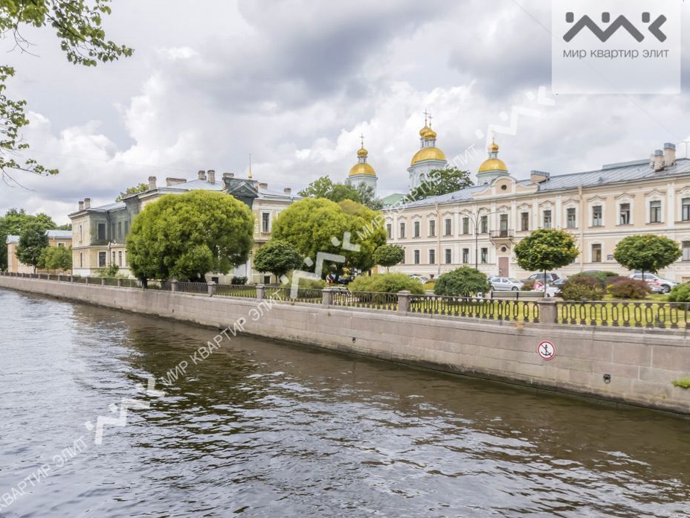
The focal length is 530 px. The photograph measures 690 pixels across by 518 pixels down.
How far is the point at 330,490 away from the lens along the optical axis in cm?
827

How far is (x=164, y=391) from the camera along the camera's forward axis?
14.2 meters

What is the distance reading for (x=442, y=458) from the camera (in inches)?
379

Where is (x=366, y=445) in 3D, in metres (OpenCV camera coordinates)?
(0.39, 3.60, 10.23)

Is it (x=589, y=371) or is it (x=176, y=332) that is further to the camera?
(x=176, y=332)

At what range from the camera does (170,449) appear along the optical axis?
31.9ft

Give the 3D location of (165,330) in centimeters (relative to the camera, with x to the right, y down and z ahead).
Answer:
(-966, 381, 2760)

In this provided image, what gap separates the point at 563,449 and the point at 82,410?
1057cm

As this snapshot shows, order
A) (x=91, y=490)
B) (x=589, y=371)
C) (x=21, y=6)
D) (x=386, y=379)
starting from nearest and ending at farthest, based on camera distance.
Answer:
(x=21, y=6) < (x=91, y=490) < (x=589, y=371) < (x=386, y=379)

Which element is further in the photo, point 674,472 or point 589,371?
point 589,371

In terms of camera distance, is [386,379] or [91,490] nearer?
[91,490]

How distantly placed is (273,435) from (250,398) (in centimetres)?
307

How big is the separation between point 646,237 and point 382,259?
13747 mm

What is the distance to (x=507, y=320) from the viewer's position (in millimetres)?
15298

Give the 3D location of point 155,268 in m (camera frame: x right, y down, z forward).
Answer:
(-11.94, 0.58, 32.18)

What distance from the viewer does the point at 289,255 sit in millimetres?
29319

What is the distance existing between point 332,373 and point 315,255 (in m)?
16.9

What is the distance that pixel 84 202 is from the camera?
66205 millimetres

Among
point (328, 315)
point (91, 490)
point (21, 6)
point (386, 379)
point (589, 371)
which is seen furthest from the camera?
point (328, 315)

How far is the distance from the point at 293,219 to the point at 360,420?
936 inches

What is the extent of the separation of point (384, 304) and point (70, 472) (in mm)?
12707

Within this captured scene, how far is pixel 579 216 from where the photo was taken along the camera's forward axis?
43.0m

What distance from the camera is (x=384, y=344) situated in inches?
728
